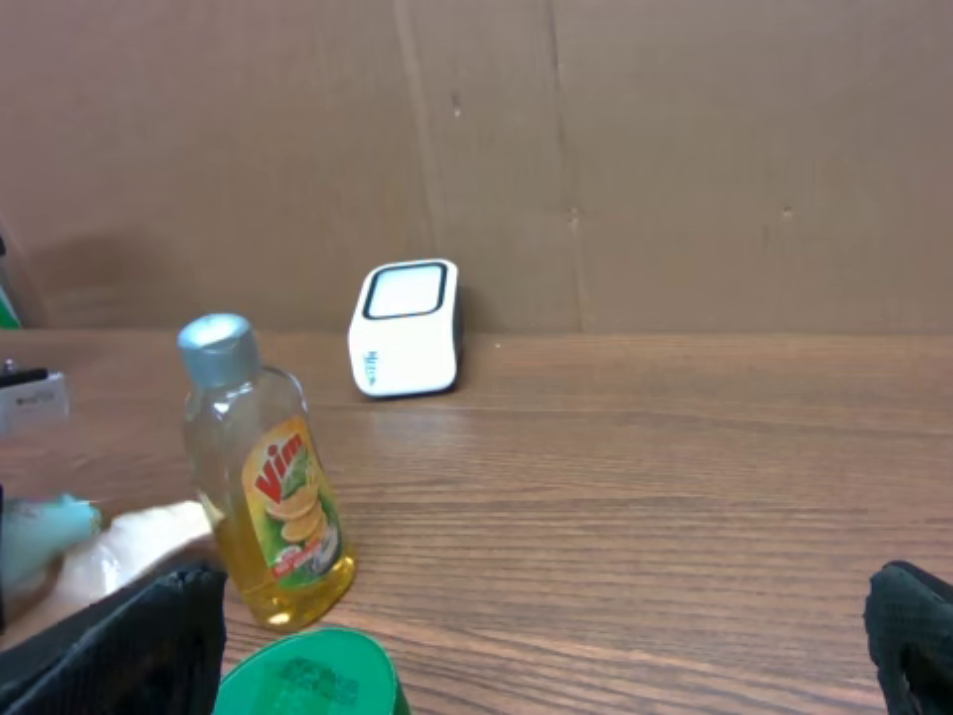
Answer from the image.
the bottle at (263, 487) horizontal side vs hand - left
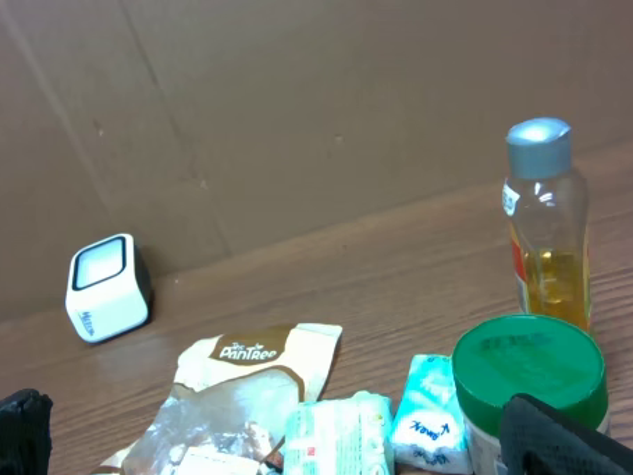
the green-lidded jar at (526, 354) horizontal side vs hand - right
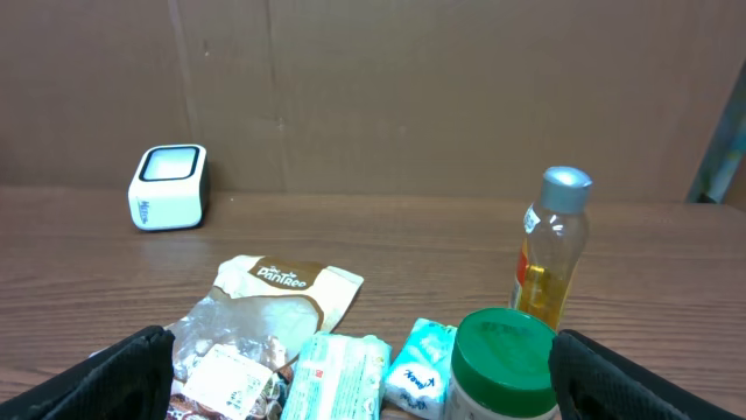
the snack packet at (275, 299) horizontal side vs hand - left
